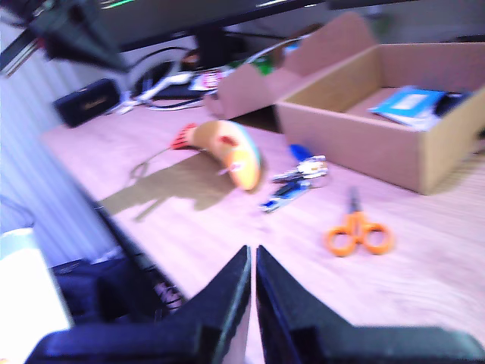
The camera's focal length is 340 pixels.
Seen from the camera, of the spot at pixel x=272, y=332 and the cardboard box at x=364, y=145 the further one is the cardboard box at x=364, y=145.
From where the picture was taken, the fish toy at x=230, y=151 is about 43.3 centimeters away.
Comparing how far the blue booklet at x=412, y=102 and the spot at pixel x=437, y=265 are from the camera, the farther is the blue booklet at x=412, y=102.
The cardboard box at x=364, y=145 lies at a distance from the blue booklet at x=412, y=102 of about 16.8 centimeters.
When the spot at pixel x=47, y=128 and the spot at pixel x=256, y=173 are compared by distance to the camera, the closer is the spot at pixel x=256, y=173.
Comparing how far the spot at pixel x=225, y=20 and the spot at pixel x=155, y=187 are from the camera, the farther is the spot at pixel x=225, y=20.
As the crow flies, the spot at pixel x=16, y=193 to the fish toy at x=230, y=151 is 104.2 centimeters.
From the spot at pixel x=256, y=173 to the spot at pixel x=47, y=128 it is 98.3 centimeters.
